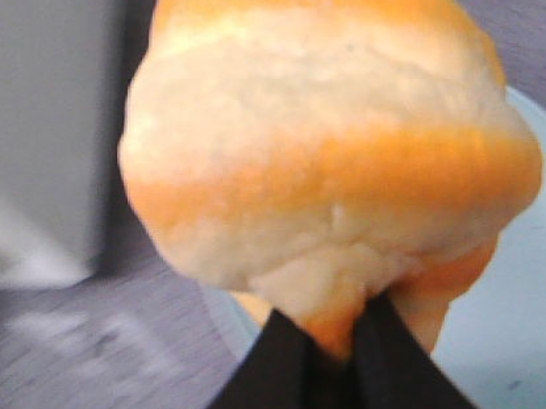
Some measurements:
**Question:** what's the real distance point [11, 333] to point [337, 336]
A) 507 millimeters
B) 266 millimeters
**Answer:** B) 266 millimeters

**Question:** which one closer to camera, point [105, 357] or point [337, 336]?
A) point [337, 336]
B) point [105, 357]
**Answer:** A) point [337, 336]

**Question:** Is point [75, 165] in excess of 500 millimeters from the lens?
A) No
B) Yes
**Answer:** A) No

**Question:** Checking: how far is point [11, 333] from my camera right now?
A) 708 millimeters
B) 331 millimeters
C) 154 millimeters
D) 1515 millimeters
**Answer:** B) 331 millimeters

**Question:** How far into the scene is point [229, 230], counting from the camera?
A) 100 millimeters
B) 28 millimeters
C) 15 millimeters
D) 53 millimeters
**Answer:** A) 100 millimeters

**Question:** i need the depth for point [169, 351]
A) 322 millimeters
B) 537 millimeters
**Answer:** A) 322 millimeters

